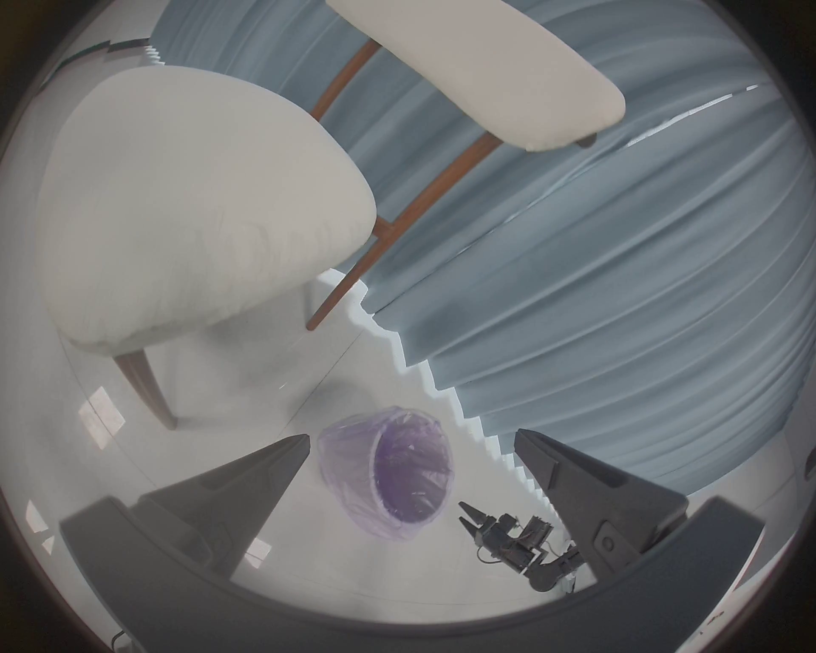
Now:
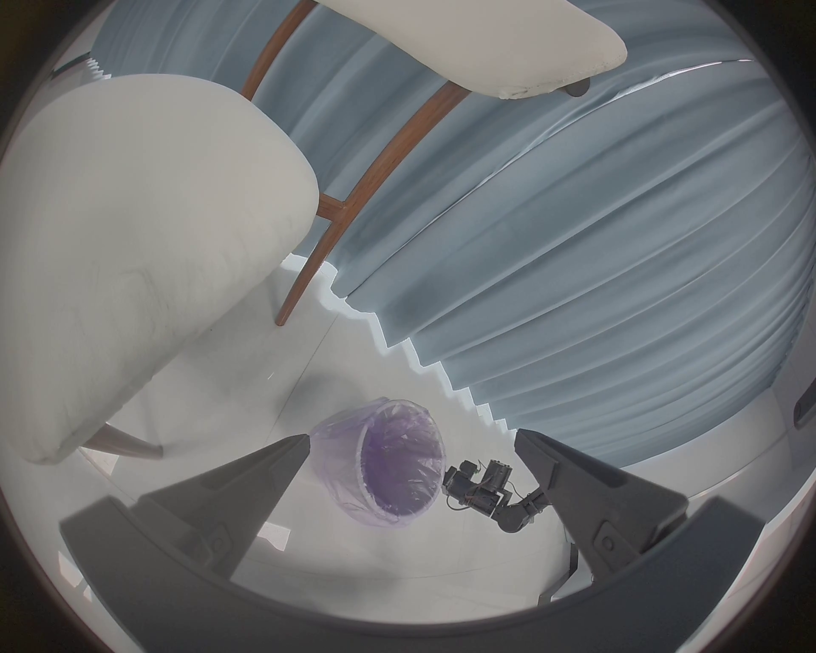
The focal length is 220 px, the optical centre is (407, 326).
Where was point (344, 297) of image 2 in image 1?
[372, 314]
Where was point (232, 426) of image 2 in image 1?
[249, 414]
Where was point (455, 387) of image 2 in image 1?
[466, 415]
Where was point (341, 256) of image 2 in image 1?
[373, 276]
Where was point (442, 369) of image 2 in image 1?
[455, 395]
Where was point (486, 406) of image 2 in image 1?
[495, 438]
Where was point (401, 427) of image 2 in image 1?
[410, 437]
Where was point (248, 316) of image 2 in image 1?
[281, 317]
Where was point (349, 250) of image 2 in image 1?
[381, 272]
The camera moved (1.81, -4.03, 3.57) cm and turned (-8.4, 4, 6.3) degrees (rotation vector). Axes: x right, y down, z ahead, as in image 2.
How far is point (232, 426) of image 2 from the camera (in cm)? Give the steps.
In image 1: (249, 414)
Lens distortion: too large to triangulate
Depth by eye ≈ 36.6 cm
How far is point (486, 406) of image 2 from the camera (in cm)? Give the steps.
In image 1: (495, 438)
Lens distortion: too large to triangulate
Depth by eye ≈ 113.8 cm
